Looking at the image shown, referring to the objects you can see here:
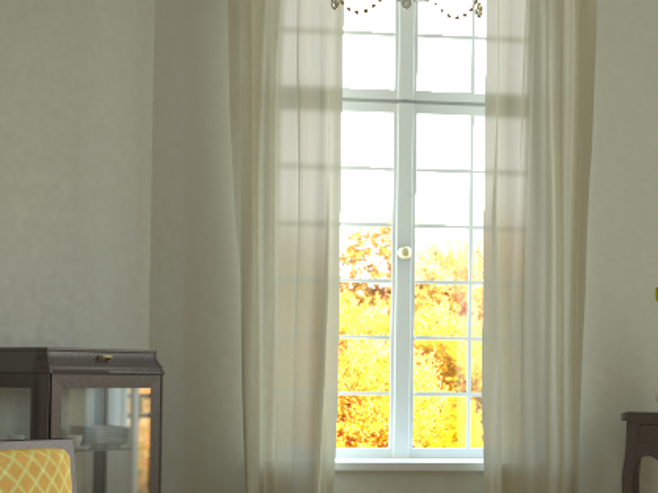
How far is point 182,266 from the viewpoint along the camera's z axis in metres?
6.85

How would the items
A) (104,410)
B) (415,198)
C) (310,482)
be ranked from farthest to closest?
1. (415,198)
2. (310,482)
3. (104,410)

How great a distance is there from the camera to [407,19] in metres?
7.29

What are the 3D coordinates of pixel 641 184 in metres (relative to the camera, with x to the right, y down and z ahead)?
(1.58, -0.32, 6.96)

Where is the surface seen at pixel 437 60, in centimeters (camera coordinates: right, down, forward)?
(57, -96, 731)

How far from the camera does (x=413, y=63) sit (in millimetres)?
7270

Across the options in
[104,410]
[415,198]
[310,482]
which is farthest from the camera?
[415,198]

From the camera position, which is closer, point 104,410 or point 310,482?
point 104,410

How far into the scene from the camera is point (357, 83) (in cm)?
728

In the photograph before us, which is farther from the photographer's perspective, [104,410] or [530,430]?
[530,430]

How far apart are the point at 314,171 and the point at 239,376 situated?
1.05m

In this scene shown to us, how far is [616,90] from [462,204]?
98 centimetres

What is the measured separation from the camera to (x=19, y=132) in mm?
6355

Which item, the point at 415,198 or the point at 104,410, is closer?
the point at 104,410

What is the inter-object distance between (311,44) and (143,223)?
3.86 ft

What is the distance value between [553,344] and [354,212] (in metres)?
1.28

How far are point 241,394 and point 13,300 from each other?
1.19m

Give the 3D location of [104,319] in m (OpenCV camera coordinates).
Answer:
(-1.04, 0.35, 6.62)

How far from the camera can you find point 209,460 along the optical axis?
6768 millimetres

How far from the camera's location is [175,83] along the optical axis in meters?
6.93

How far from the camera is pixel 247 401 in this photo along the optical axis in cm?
657

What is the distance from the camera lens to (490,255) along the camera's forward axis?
672 cm

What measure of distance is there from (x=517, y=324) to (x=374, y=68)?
156 cm
